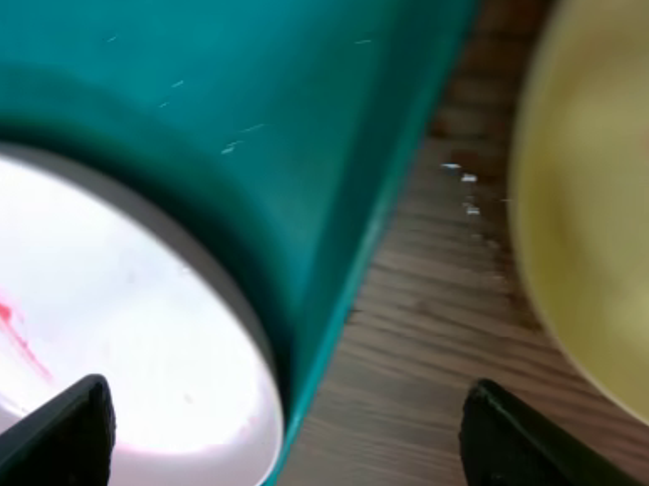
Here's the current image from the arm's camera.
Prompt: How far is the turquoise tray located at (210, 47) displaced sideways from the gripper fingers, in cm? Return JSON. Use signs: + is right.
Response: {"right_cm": -2.0}

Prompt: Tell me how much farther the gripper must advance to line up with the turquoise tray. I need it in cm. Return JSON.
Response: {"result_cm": 7.3}

